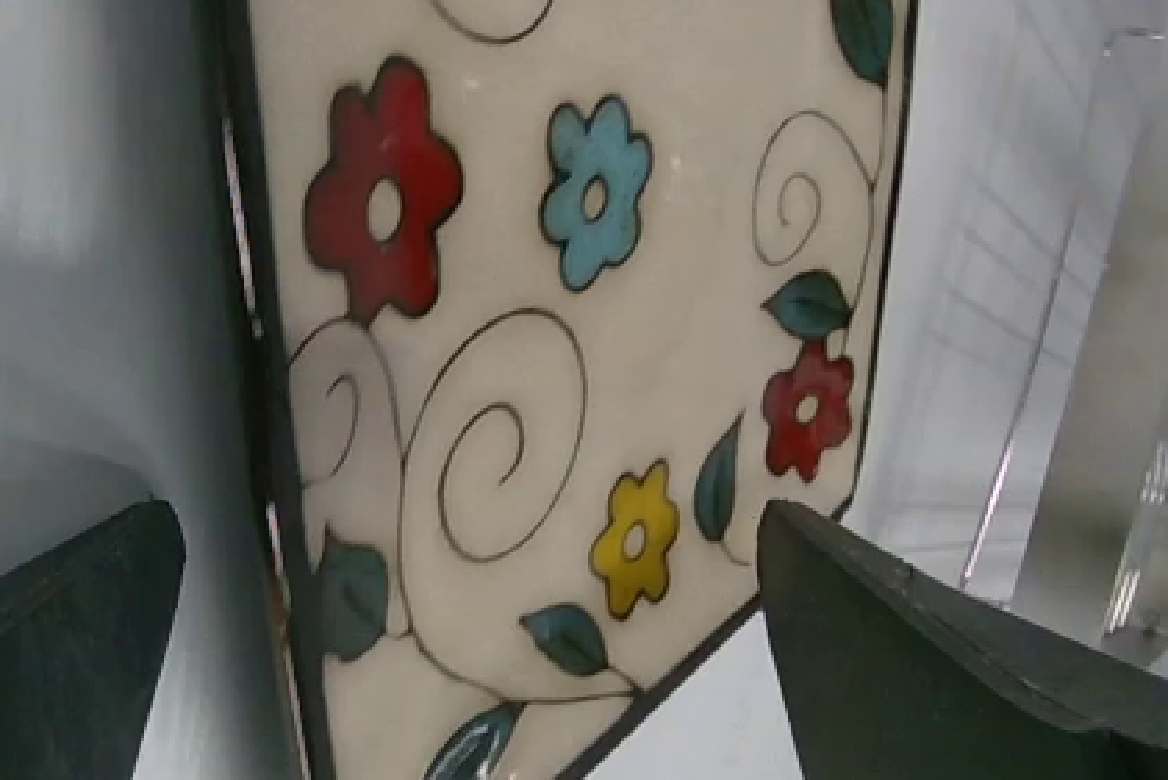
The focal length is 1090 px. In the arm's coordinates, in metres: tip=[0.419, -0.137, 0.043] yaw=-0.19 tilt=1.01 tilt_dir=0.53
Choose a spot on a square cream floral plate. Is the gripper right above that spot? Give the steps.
Square cream floral plate: pixel (567, 87)
Going straight down, the gripper lands at: (361, 493)
Gap right in the image ≈ 0.049 m
Gap up in the image ≈ 0.057 m
Image right, in the arm's axes = (cos(yaw), sin(yaw)) = (cos(-0.19), sin(-0.19)) = (0.982, -0.189)
Image up, in the arm's axes = (-sin(yaw), cos(yaw)) = (0.189, 0.982)
Move = gap right * image right + gap up * image up = 0.049 * (0.982, -0.189) + 0.057 * (0.189, 0.982) = (0.059, 0.047) m
Target = tip + move = (0.419, -0.137) + (0.059, 0.047) = (0.478, -0.090) m
Distance to move = sqrt(0.059^2 + 0.047^2) = 0.075 m
Lined up (within 0.02 m)? 0.075 >= 0.02, so no
